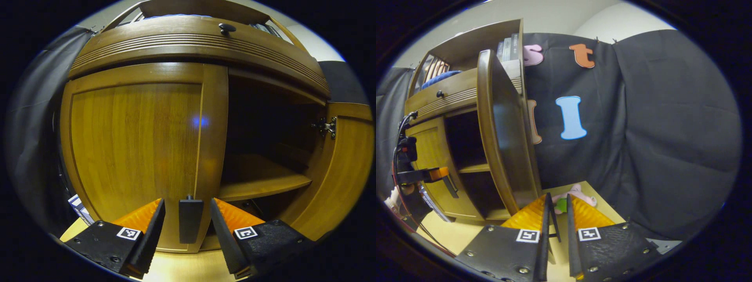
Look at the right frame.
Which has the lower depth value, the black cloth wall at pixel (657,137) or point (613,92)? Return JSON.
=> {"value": "black cloth wall at pixel (657,137)"}
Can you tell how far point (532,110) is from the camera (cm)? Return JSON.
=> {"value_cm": 71.8}
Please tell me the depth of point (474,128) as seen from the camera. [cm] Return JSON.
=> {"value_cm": 53.7}
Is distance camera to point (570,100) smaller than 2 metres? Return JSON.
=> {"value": true}
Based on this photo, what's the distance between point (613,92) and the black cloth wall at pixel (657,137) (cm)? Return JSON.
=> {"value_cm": 47.1}
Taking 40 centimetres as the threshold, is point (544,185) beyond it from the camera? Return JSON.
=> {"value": true}
